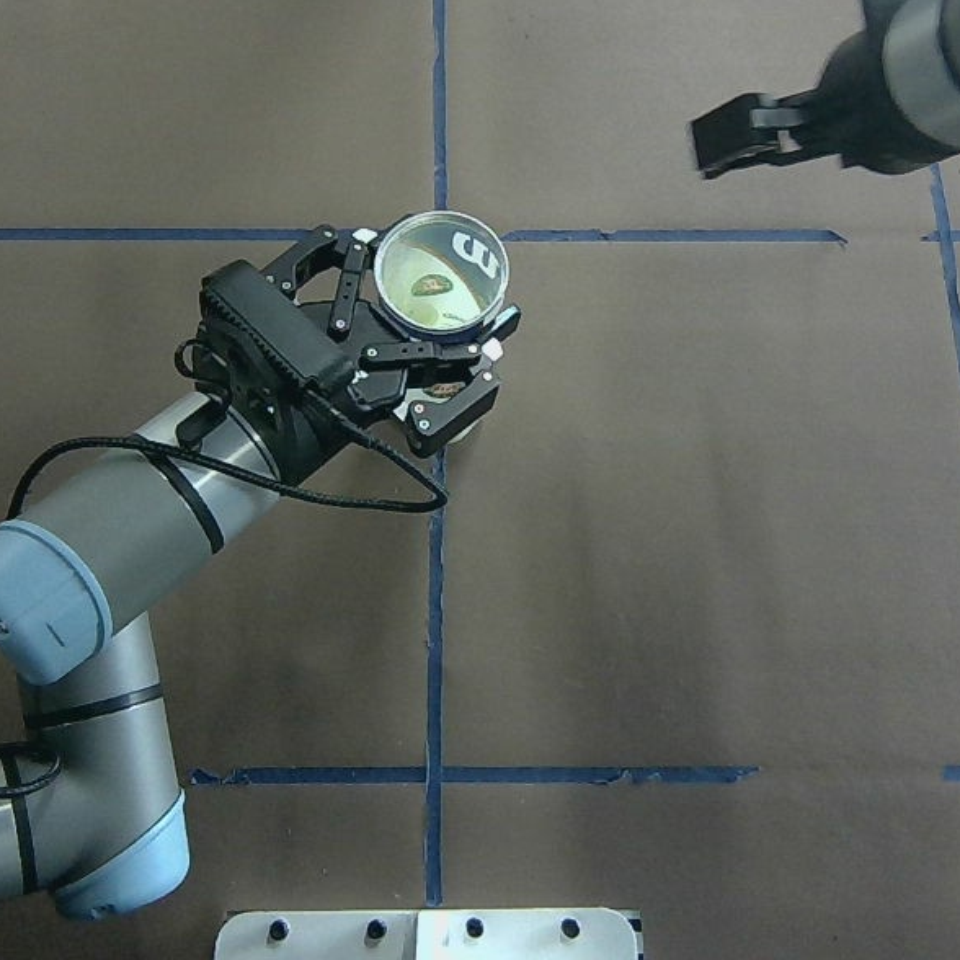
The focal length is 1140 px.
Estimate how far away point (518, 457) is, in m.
0.832
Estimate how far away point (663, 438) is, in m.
0.840
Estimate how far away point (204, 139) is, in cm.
93.0
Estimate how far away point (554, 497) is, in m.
0.823
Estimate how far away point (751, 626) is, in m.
0.792
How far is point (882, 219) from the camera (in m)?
0.903
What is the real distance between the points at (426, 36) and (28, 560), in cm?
59.9
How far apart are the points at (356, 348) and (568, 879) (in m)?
0.375
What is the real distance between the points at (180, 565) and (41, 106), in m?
0.526
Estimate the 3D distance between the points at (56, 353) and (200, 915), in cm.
40.8
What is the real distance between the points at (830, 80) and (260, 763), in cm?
54.9
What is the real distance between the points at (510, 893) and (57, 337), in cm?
51.0
